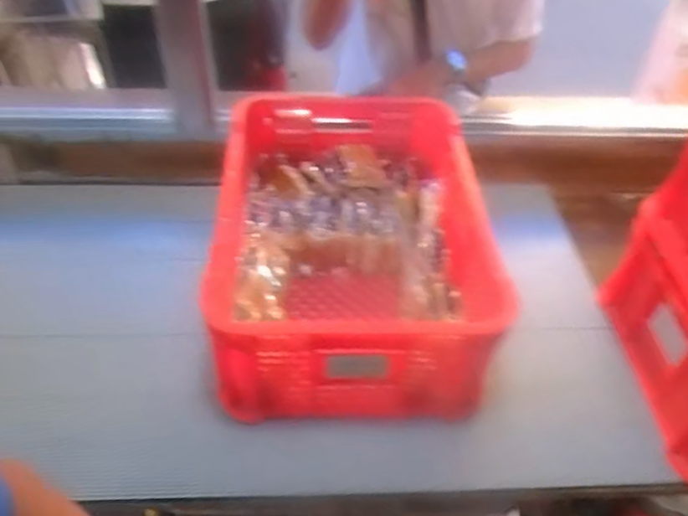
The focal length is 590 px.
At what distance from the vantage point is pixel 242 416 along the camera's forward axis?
788 mm

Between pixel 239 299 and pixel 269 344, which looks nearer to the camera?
pixel 269 344

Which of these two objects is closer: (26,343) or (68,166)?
(26,343)

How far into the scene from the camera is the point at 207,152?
1.057m

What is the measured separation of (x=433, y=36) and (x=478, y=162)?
1.044 feet

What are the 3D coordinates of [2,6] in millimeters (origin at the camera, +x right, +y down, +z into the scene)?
(-1002, -739, 1731)

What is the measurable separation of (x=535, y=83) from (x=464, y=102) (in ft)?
0.807

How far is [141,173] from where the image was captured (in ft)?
3.538

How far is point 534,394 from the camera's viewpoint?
0.811m

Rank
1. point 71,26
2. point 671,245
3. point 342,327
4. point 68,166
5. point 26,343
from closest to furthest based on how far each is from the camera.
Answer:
1. point 342,327
2. point 671,245
3. point 26,343
4. point 68,166
5. point 71,26

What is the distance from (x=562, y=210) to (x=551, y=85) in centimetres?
38.4

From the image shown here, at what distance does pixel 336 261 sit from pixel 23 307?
475mm

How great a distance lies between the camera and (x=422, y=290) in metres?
0.827

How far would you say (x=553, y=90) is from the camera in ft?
4.298

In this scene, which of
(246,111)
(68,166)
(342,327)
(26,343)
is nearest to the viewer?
(342,327)

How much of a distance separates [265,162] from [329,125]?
4.98 inches

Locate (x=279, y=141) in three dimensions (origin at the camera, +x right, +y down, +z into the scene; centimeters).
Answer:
(-11.1, -19.8, 100.8)

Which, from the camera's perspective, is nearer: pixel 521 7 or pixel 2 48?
pixel 521 7

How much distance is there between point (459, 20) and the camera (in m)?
1.151

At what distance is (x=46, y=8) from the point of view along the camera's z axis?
188.1 centimetres

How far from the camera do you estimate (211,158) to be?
3.480 feet

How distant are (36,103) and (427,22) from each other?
74.8 centimetres

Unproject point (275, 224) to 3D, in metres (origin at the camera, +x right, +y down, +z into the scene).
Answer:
(-0.106, -0.051, 0.917)
